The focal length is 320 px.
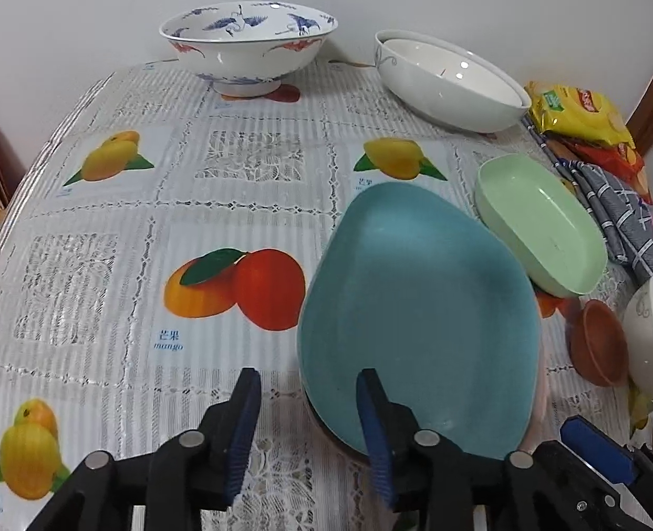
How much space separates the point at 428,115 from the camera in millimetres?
315

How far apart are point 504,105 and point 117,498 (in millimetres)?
373

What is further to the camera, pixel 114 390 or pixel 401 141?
pixel 401 141

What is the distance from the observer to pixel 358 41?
370 millimetres

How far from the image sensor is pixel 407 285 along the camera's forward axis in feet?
0.59

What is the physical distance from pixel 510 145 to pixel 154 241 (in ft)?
1.34

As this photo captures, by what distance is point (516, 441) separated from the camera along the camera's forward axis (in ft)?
0.42

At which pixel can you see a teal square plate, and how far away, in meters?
(418, 315), 0.175 meters

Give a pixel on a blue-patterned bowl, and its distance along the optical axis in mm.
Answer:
(250, 47), 219 mm

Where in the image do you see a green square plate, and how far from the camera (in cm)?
(545, 231), 26.6 cm

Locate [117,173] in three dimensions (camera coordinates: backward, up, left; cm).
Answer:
(-21.8, 8.0, 16.9)

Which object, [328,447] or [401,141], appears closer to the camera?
[328,447]

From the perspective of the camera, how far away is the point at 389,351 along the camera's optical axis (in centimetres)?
16.0

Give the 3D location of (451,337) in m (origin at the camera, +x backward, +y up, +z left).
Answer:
(-0.174, -0.040, -0.073)

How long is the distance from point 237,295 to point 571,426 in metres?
0.21

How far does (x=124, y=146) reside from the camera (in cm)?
23.6

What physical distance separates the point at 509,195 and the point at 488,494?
11.46 inches

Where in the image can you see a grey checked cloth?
(629, 215)

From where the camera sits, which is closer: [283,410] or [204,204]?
[283,410]

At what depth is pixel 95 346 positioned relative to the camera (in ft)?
0.48

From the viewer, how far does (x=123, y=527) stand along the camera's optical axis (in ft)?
0.15
